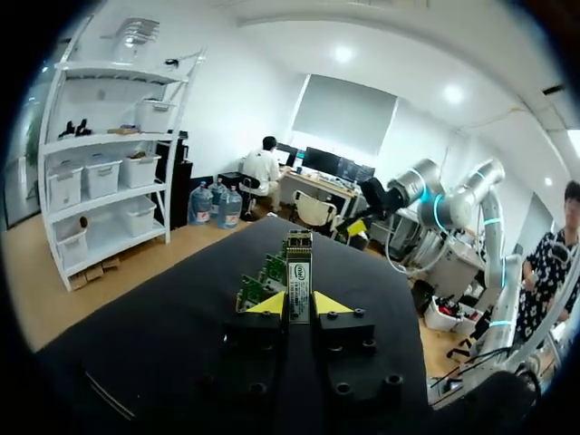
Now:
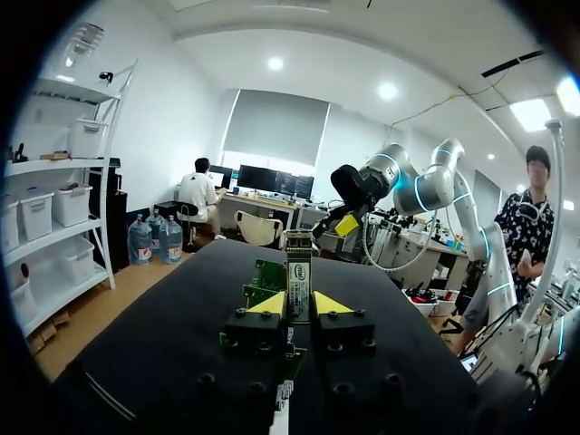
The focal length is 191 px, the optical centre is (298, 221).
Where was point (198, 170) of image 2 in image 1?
[264, 147]
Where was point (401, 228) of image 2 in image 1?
[448, 236]
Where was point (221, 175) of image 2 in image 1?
[287, 154]
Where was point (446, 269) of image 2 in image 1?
[480, 288]
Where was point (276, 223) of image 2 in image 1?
[331, 207]
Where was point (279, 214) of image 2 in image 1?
[336, 199]
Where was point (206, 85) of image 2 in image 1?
[275, 68]
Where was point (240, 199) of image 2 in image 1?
[302, 179]
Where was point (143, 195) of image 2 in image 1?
[210, 163]
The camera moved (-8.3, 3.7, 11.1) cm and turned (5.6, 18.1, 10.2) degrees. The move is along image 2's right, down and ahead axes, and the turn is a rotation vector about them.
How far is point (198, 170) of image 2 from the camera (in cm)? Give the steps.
Same point in image 1: (264, 147)
Lens distortion: too large to triangulate
Depth by eye ≈ 211.9 cm
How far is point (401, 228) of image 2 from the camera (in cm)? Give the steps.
Same point in image 1: (448, 236)
Lens distortion: too large to triangulate
Depth by eye ≈ 204.9 cm
